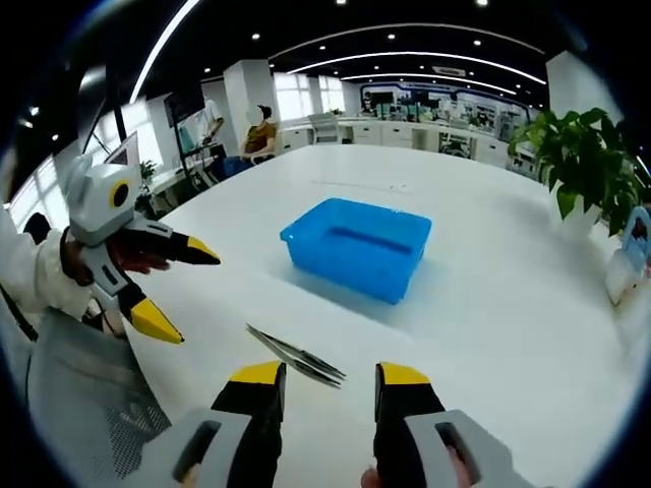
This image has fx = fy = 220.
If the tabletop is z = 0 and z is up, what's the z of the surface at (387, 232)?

Its height is 0.021 m.

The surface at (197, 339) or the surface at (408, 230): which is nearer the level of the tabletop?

The surface at (197, 339) is lower.

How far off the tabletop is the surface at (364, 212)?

It's 0.043 m up.

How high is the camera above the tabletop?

It's 0.194 m up.

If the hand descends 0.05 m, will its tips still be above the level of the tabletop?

Yes.

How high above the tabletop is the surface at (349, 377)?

It's 0.000 m up.

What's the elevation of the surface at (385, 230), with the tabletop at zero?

Its height is 0.024 m.

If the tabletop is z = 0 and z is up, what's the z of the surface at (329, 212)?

Its height is 0.036 m.

